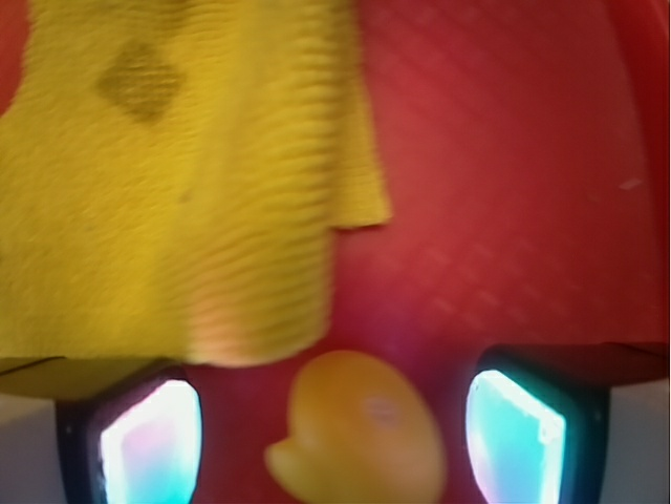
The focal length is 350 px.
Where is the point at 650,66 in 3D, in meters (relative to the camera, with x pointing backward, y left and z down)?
(-0.079, -0.088, -0.051)

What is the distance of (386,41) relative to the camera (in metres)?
0.081

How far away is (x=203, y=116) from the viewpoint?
0.074 meters

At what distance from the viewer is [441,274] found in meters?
0.082

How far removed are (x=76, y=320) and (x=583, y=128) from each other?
13.3 cm

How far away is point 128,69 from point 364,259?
68mm

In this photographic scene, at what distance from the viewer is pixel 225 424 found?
0.256ft

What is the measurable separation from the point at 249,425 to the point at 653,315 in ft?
0.364

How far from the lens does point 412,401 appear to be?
66 millimetres

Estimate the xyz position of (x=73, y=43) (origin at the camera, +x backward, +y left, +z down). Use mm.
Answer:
(-71, 55, -48)

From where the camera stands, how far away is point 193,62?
7.5 centimetres

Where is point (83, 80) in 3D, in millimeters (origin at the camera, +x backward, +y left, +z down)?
(-73, 53, -40)

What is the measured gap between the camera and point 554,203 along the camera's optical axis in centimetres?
8.4

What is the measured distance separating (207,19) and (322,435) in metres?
0.090

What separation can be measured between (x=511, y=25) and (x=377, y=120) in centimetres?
4.5

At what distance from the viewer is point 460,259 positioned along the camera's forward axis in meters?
0.082

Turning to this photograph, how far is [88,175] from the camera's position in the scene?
75mm

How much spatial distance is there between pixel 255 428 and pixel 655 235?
0.380ft
